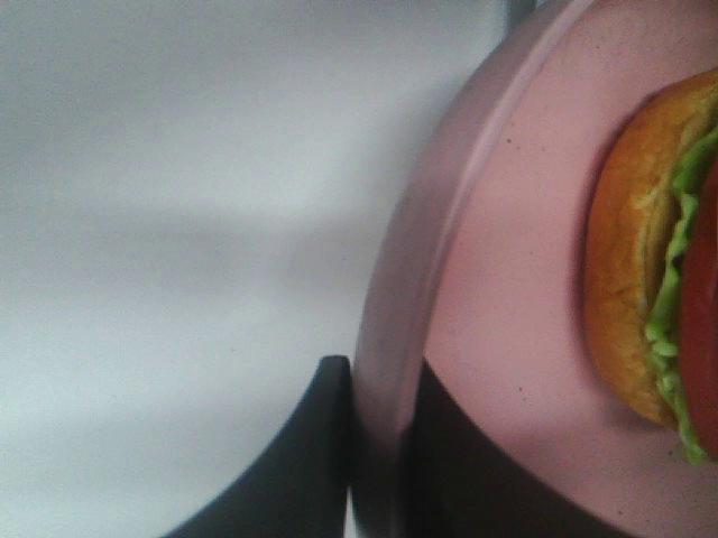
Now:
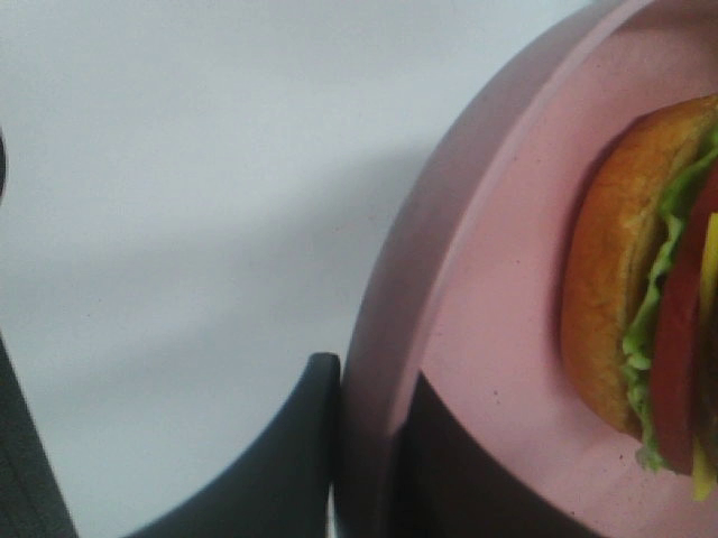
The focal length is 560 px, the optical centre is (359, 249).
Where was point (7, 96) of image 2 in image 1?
out of view
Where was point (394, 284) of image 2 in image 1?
moved
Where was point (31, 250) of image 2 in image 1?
out of view
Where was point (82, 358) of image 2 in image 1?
out of view
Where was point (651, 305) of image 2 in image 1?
moved
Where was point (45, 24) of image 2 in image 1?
out of view
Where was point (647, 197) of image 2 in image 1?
moved
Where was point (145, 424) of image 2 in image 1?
out of view
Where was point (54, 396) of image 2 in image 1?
out of view
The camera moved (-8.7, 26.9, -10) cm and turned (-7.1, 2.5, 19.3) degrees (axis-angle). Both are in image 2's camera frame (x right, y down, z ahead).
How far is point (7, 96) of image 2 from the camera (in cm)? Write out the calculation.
Match in image 1: out of view, so can't triangulate
Depth by eye: about 22.5 cm
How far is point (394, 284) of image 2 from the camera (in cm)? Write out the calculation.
Match in image 1: it moved, so can't triangulate
Depth by eye: about 9.1 cm
